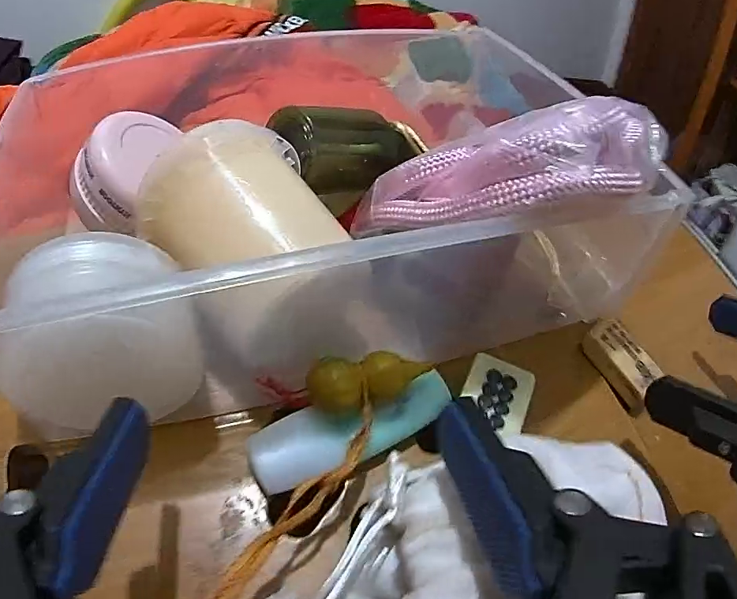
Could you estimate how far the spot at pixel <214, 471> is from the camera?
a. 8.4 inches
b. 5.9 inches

b. 5.9 inches

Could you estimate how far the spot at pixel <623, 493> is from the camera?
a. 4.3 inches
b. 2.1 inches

a. 4.3 inches

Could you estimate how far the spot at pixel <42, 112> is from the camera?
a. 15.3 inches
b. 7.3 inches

b. 7.3 inches

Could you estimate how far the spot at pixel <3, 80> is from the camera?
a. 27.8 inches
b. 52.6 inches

a. 27.8 inches

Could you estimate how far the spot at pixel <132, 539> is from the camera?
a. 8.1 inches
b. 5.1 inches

b. 5.1 inches

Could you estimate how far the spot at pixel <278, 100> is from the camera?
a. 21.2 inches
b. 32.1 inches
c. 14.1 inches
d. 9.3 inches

d. 9.3 inches

